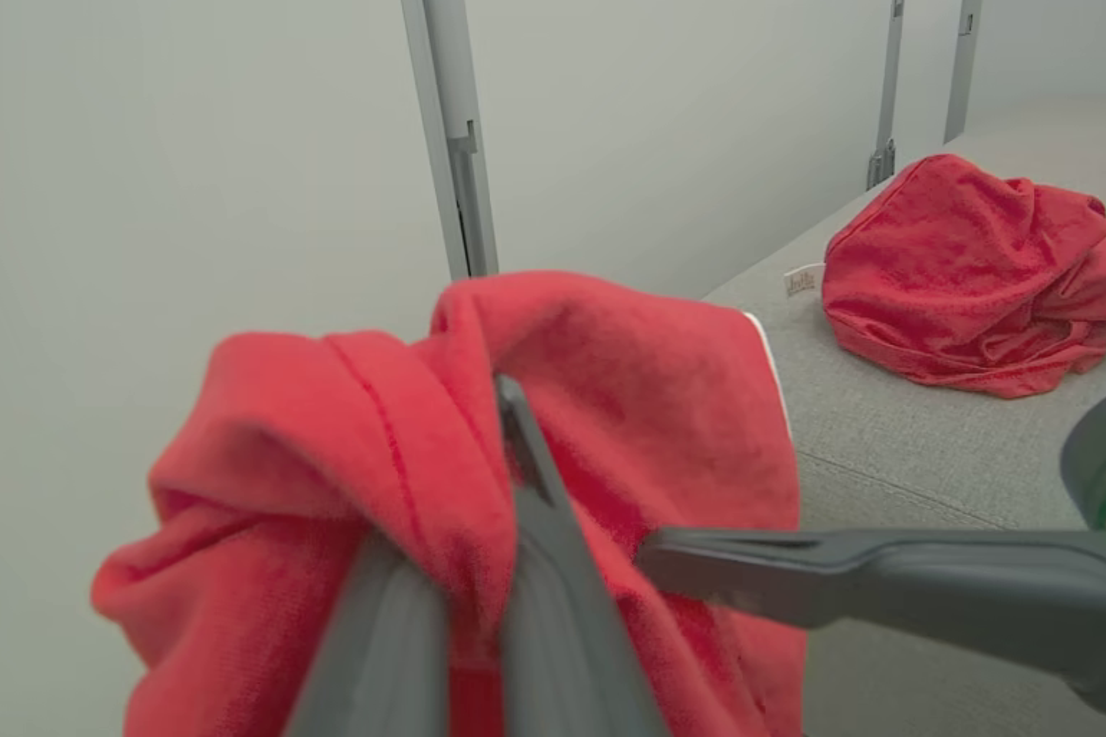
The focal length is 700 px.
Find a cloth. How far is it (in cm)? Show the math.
Position in the image: (984, 288)
Edges: (988, 392), (1050, 187)
Span in pixels = sqrt((1050 - 988)^2 + (392 - 187)^2) = 214 px
Physical span ≈ 13.4 cm
Depth = focal length * physical span / span in pixels = 700 * 13.4 / 214 = 43.8 cm
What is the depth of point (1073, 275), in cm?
41.7
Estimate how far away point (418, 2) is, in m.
0.66
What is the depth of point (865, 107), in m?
1.39
